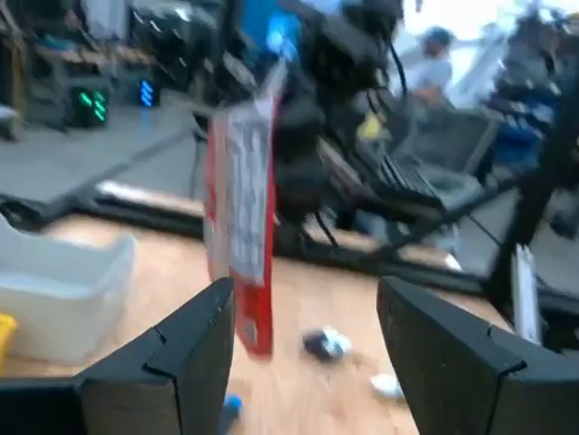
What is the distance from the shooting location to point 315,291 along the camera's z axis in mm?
577

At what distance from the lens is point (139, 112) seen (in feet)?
17.16

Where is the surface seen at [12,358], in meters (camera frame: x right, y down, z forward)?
(-0.257, 0.131, 0.344)

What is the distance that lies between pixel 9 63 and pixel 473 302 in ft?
14.39

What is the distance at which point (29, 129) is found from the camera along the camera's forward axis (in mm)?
3760

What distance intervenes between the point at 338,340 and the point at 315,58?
1.028 ft

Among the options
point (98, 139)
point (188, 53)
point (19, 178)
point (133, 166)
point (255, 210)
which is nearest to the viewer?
point (255, 210)

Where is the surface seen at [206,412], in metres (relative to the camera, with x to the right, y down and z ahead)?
(-0.016, 0.038, 0.075)

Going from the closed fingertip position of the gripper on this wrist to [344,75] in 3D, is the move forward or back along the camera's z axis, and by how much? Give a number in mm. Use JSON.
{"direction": "forward", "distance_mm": 214}

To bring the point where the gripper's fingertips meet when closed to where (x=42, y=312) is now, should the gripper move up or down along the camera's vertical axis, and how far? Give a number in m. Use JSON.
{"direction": "down", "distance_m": 0.062}

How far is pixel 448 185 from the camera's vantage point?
111.3 centimetres

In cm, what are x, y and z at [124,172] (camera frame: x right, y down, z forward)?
(-137.7, -37.7, 318.9)

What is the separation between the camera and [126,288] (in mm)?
437

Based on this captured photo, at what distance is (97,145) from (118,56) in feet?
5.73

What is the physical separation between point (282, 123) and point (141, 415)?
0.28 m

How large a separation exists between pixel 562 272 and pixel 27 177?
161.30 inches

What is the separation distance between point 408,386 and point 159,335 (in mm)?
56

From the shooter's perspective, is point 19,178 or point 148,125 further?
point 148,125

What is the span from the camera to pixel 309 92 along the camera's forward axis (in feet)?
1.12

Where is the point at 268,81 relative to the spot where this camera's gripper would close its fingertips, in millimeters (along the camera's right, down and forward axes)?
(-22, -135, 222)

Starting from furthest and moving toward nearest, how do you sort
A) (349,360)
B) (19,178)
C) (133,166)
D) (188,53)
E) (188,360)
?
(188,53) > (133,166) > (19,178) > (349,360) > (188,360)

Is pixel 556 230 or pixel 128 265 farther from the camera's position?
pixel 556 230

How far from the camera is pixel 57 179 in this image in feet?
9.18

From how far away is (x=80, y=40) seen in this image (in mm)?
4136

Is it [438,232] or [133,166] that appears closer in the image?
[438,232]

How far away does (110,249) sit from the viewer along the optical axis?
443mm

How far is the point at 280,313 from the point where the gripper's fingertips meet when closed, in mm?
410
